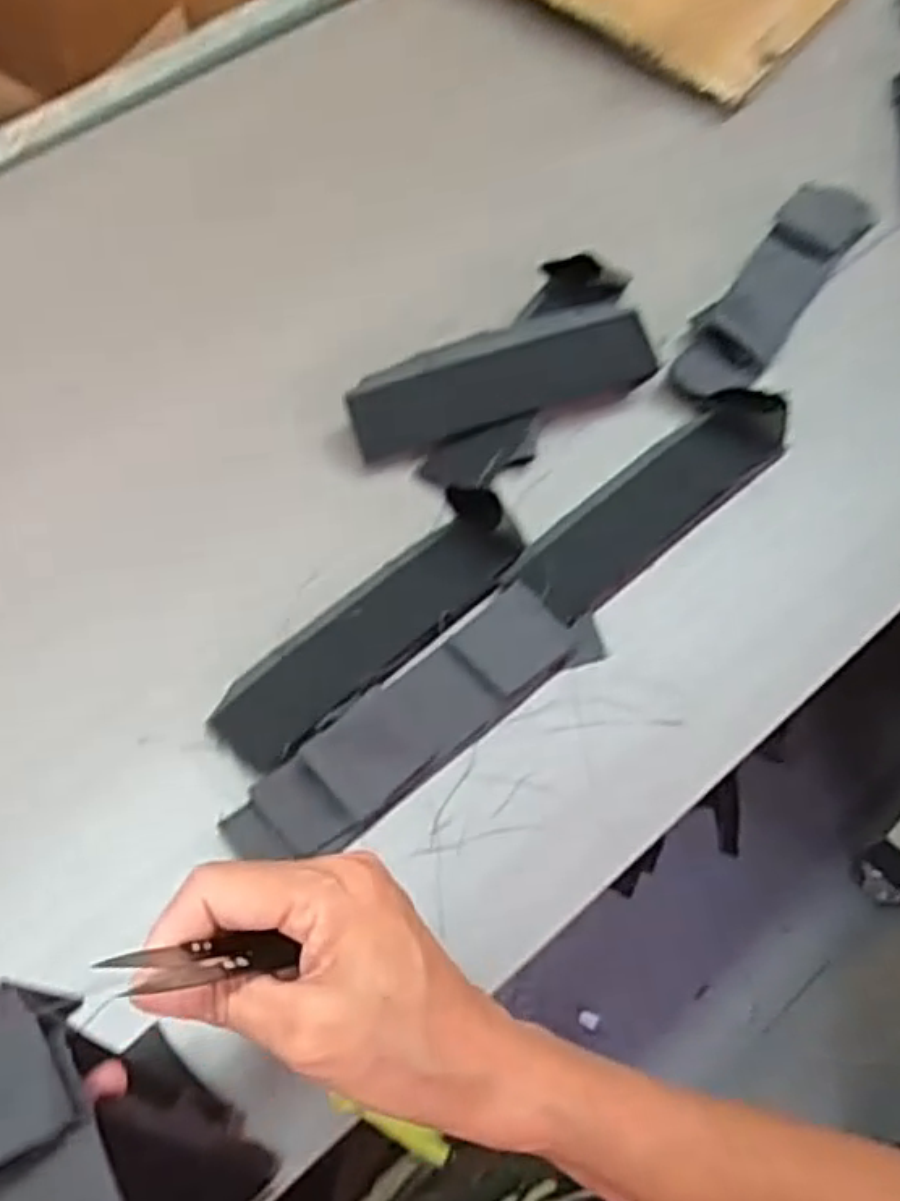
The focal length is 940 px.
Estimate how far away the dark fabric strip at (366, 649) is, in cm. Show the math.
Edge pixels: (231, 754), (504, 513)
Real span ≈ 18.4 cm
Span in the image = sqrt((504 - 231)^2 + (754 - 513)^2) = 364 px
Distance = focal length * real span / span in the image = 940 * 18.4 / 364 = 47.5 cm
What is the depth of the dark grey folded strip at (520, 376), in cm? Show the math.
Edge pixels: (349, 427), (650, 339)
Real span ≈ 17.9 cm
Span in the image = sqrt((650 - 349)^2 + (427 - 339)^2) = 314 px
Distance = focal length * real span / span in the image = 940 * 17.9 / 314 = 53.6 cm
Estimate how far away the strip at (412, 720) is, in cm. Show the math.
Edge pixels: (238, 857), (556, 620)
Real span ≈ 19.6 cm
Span in the image = sqrt((556 - 238)^2 + (857 - 620)^2) = 397 px
Distance = focal length * real span / span in the image = 940 * 19.6 / 397 = 46.4 cm
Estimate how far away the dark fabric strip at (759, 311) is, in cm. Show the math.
Edge pixels: (844, 188), (687, 404)
Real span ≈ 16.4 cm
Span in the image = sqrt((844 - 687)^2 + (404 - 188)^2) = 267 px
Distance = focal length * real span / span in the image = 940 * 16.4 / 267 = 57.7 cm
